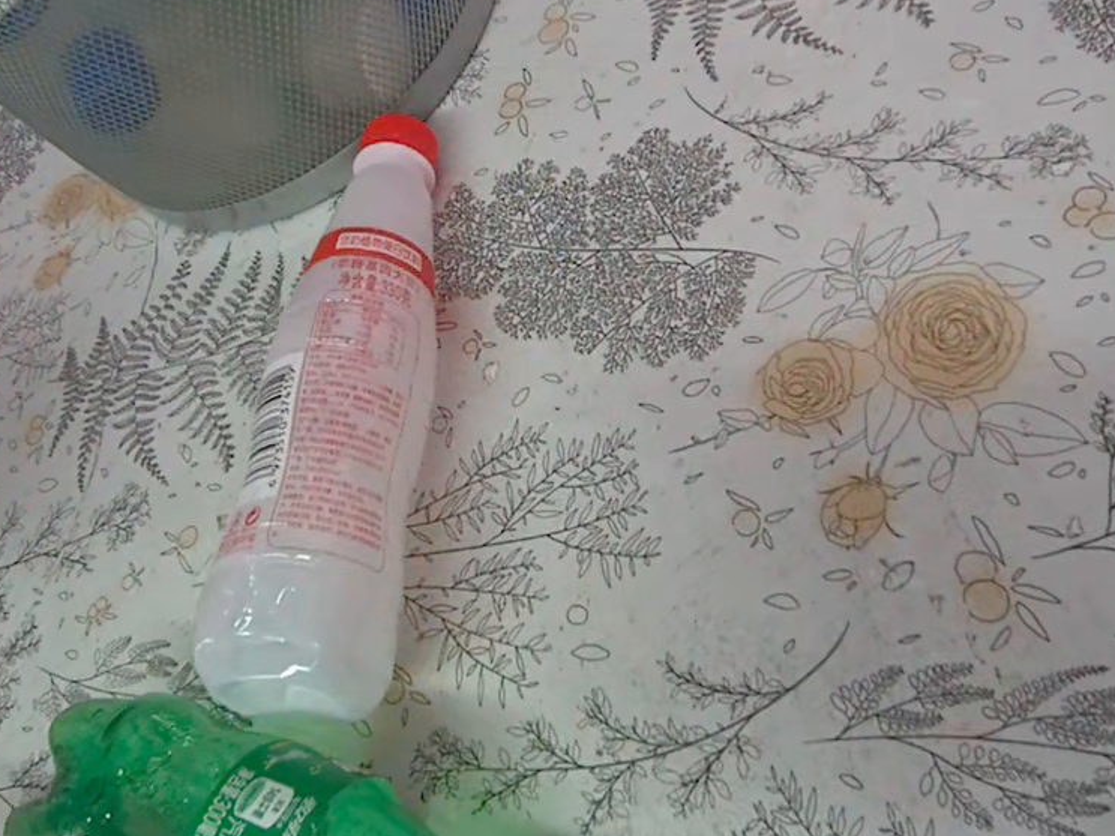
If the photo is rotated 90 degrees clockwise, which ends up farther right: the red cap at <396, 131> or the white plastic bottle at <296, 631>?
the red cap
If this image were a map with north pointing up, which of the red cap at <396, 131> or the white plastic bottle at <296, 631> would lie further north?
the red cap
